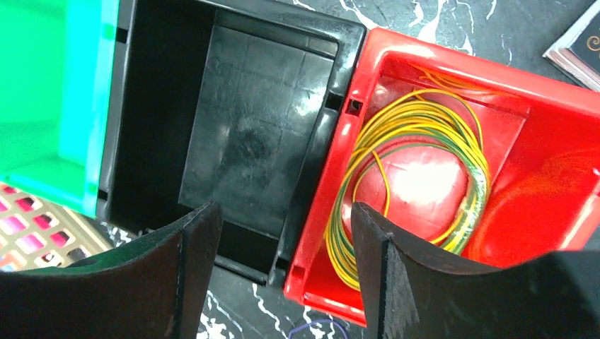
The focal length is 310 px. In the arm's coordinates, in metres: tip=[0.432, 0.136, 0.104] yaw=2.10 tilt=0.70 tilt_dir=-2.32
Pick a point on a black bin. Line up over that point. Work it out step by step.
Black bin: pixel (234, 68)
Where the gripper would land: (288, 203)
Gap right in the picture ≈ -0.060 m
Gap up in the picture ≈ 0.077 m
Picture right, in the arm's axes = (cos(yaw), sin(yaw)) = (cos(2.10), sin(2.10)) = (-0.505, 0.863)
Picture up, in the arm's axes = (-sin(yaw), cos(yaw)) = (-0.863, -0.505)
Move = gap right × picture right + gap up × picture up = -0.060 × (-0.505, 0.863) + 0.077 × (-0.863, -0.505) = (-0.036, -0.091) m
Target = tip + move = (0.432, 0.136) + (-0.036, -0.091) = (0.396, 0.045) m
Distance to move = √((-0.036)² + (-0.091)²) = 0.098 m
Lined up to begin with (within 0.02 m)? 0.098 ≥ 0.02, so no
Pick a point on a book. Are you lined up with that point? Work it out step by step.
Book: pixel (574, 53)
Where the gripper would land: (288, 203)
Gap right in the picture ≈ 0.146 m
Gap up in the picture ≈ 0.077 m
Picture right, in the arm's axes = (cos(yaw), sin(yaw)) = (cos(2.10), sin(2.10)) = (-0.505, 0.863)
Picture up, in the arm's axes = (-sin(yaw), cos(yaw)) = (-0.863, -0.505)
Move = gap right × picture right + gap up × picture up = 0.146 × (-0.505, 0.863) + 0.077 × (-0.863, -0.505) = (-0.140, 0.087) m
Target = tip + move = (0.432, 0.136) + (-0.140, 0.087) = (0.292, 0.223) m
Distance to move = √((-0.140)² + 0.087²) = 0.165 m
Lined up (within 0.02 m)? 0.165 ≥ 0.02, so no
